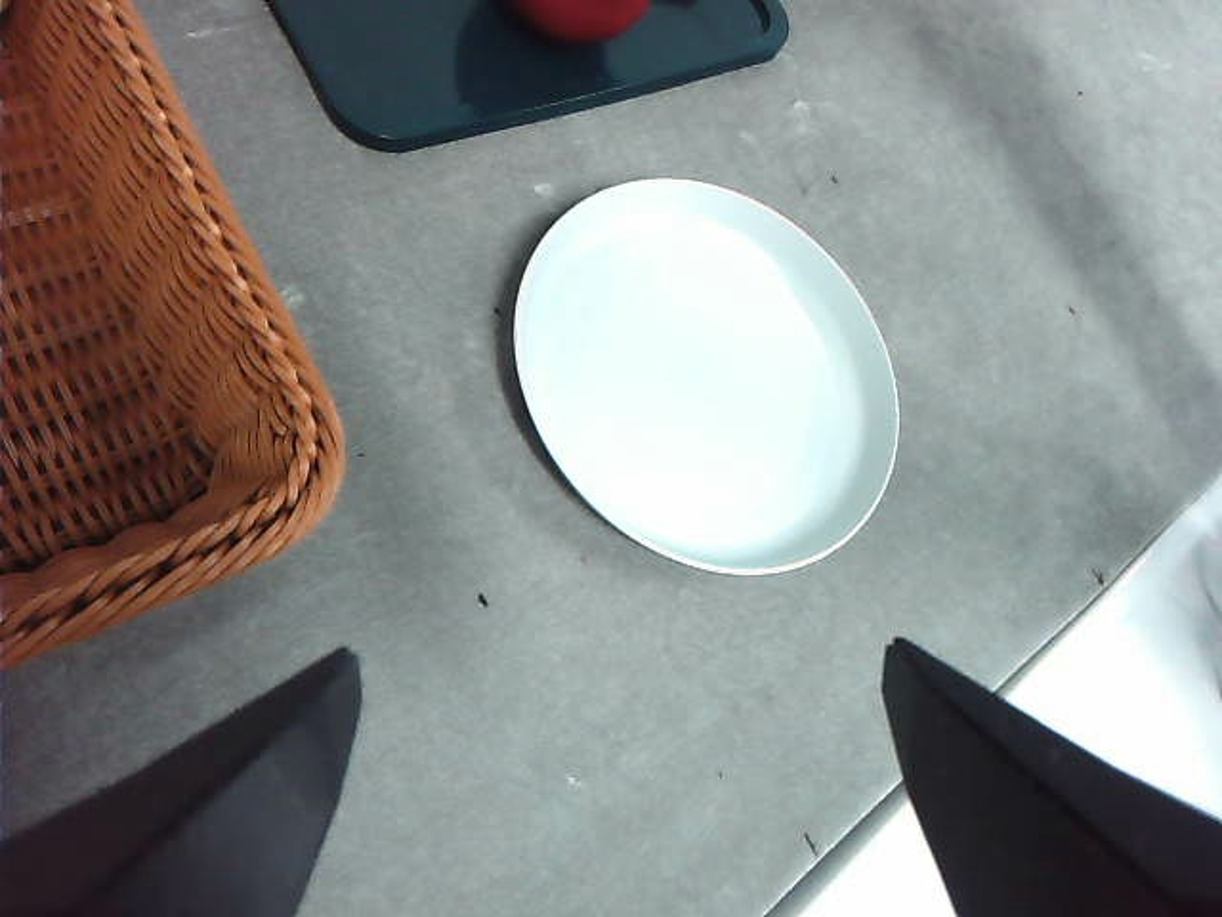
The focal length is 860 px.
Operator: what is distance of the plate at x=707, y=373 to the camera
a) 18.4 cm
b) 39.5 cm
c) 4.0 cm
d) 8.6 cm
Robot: b)
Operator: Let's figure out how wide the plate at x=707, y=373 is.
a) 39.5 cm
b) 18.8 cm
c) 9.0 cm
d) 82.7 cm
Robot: b)
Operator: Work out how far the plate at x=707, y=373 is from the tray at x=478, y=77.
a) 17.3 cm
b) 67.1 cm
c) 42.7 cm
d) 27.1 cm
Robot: a)
